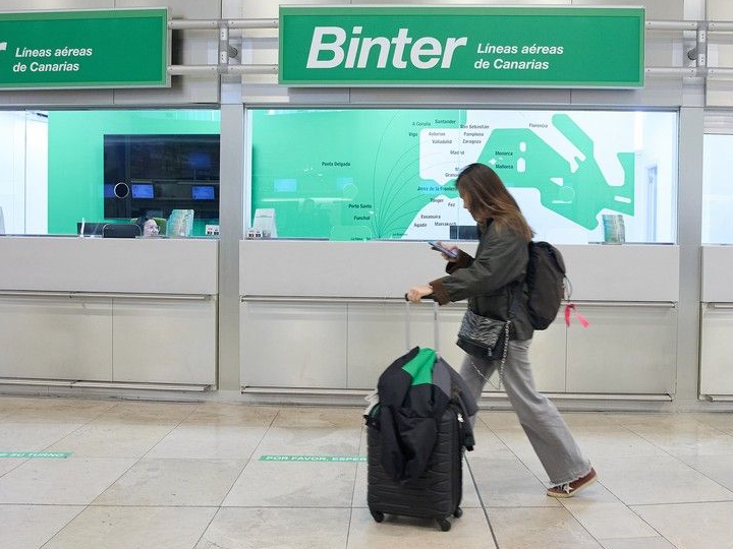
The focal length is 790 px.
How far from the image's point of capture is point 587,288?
6364 millimetres

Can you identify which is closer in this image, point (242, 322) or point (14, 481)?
point (14, 481)

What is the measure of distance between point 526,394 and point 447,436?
591 mm

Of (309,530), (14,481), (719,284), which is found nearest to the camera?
(309,530)

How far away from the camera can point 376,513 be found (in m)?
3.79

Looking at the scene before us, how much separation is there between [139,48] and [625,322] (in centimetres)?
470

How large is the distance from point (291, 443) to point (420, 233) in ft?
7.62

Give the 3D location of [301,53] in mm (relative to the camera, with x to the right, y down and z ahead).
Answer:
(-524, -1836, 6604)

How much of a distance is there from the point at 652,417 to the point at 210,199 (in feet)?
13.8

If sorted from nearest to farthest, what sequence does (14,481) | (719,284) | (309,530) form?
(309,530)
(14,481)
(719,284)

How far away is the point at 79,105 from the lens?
7260 mm

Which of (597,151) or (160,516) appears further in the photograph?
(597,151)

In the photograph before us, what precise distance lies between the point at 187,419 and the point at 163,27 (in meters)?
3.25

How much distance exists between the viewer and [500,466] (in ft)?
15.8

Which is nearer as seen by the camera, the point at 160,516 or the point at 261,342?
the point at 160,516

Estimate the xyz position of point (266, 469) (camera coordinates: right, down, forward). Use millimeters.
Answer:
(-591, 1168, 4816)

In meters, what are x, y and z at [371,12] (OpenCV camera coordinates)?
(0.05, -2.16, 6.51)

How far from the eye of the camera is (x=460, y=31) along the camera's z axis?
6.42 meters

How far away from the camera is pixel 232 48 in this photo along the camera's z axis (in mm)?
6834

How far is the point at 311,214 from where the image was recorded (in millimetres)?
7050

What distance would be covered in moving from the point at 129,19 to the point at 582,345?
4.70 meters

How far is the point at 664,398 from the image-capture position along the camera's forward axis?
6.40m

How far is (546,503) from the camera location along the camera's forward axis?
160 inches
